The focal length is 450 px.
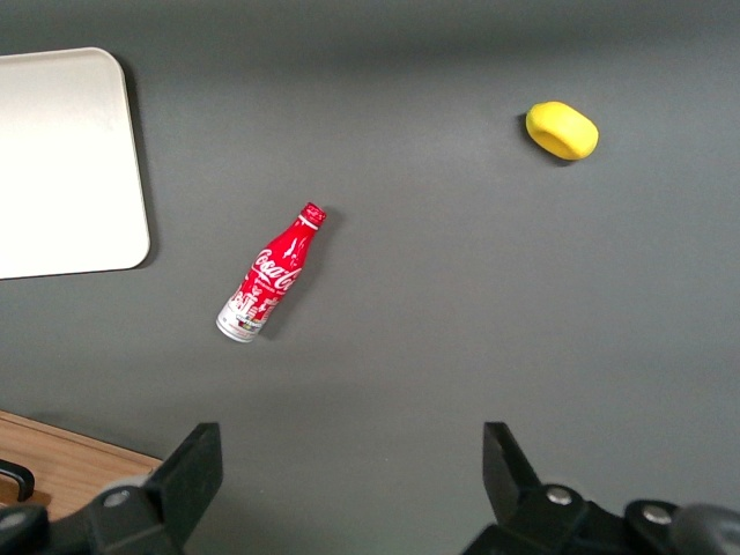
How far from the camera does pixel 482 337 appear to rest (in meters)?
0.576

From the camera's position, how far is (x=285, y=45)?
539mm

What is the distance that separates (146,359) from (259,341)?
0.513 ft

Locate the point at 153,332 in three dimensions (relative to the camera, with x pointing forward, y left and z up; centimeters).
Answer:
(58.7, 29.4, -7.2)

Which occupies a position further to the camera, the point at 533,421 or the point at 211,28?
the point at 533,421

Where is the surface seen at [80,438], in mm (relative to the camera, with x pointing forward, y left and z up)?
(589, 394, -215)

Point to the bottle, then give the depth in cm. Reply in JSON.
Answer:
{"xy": [267, 278], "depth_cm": 51.7}

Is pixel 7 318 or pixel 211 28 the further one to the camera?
pixel 7 318

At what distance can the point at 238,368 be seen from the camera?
0.590 m

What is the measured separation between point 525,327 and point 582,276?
9.6 cm

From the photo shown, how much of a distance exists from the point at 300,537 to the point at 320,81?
1.998 ft

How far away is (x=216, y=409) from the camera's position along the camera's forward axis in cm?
59.8

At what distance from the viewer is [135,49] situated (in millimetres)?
545

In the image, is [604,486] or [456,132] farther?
[604,486]

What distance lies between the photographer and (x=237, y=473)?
60.8cm

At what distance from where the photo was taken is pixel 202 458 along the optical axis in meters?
0.127

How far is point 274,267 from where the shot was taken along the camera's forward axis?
0.516 m

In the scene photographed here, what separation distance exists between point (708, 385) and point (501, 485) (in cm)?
61.8
